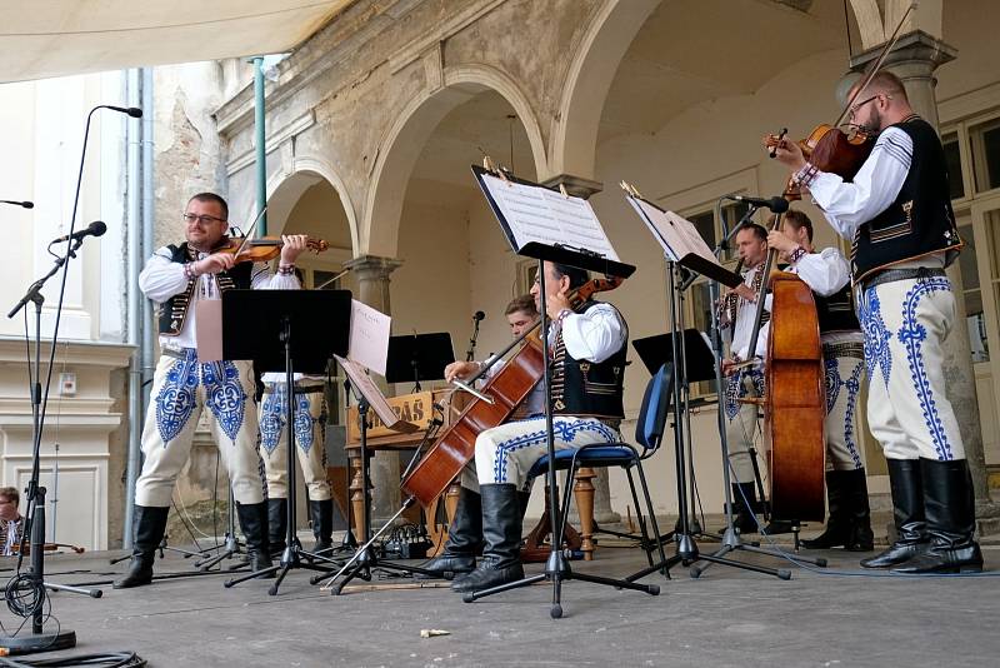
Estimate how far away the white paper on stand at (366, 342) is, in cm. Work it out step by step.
Edge pixels: (353, 299), (384, 376)
Physical size across the view ≈ 36.2 cm
Apparent size = √((384 − 353)² + (376 − 299)²) = 83 px
Focal length ≈ 980 px
Distance = focal length × physical size ÷ apparent size = 980 × 36.2 ÷ 83 = 427.4 cm
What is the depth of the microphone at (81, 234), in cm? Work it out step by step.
Edge pixels: (52, 241), (107, 230)
Physical size across the view ≈ 22.6 cm
Apparent size = √((107 − 52)² + (241 − 230)²) = 56 px
Distance = focal length × physical size ÷ apparent size = 980 × 22.6 ÷ 56 = 395.5 cm
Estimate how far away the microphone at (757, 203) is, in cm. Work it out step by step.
Edge pixels: (727, 199), (788, 201)
Physical size across the view ≈ 24.1 cm
Apparent size = √((788 − 727)² + (201 − 199)²) = 61 px
Distance = focal length × physical size ÷ apparent size = 980 × 24.1 ÷ 61 = 387.2 cm
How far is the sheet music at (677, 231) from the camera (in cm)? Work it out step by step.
Edge pixels: (627, 192), (717, 262)
Physical size across the view ≈ 40.6 cm
Apparent size = √((717 − 627)² + (262 − 192)²) = 114 px
Distance = focal length × physical size ÷ apparent size = 980 × 40.6 ÷ 114 = 349.0 cm
